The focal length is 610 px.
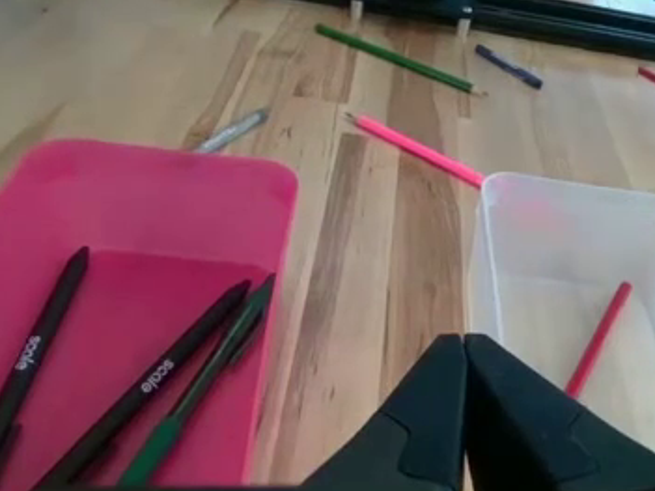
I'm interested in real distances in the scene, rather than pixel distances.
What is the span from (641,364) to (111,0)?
53.1cm

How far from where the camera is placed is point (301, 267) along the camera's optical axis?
351 mm

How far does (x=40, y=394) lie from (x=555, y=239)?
0.898 feet

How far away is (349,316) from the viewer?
327 millimetres

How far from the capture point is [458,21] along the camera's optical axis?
593 millimetres

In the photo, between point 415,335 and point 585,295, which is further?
point 585,295

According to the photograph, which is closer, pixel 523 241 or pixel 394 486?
pixel 394 486

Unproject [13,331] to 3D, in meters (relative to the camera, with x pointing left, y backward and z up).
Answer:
(0.141, -0.295, -0.039)

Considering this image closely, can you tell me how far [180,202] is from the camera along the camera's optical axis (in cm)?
32.3

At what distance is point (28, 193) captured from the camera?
0.298 m

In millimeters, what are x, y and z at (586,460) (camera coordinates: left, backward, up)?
(-27, -60, -22)

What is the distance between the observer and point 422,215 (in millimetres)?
391

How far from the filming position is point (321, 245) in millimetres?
366

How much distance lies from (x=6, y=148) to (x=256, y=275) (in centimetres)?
19.2

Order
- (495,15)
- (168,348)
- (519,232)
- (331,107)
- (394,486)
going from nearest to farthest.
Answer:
(394,486)
(168,348)
(519,232)
(331,107)
(495,15)

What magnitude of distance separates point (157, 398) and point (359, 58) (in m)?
0.362

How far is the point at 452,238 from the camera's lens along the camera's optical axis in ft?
1.240

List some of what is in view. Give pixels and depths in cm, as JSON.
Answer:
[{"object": "red bin", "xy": [185, 189], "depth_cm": 31.8}]
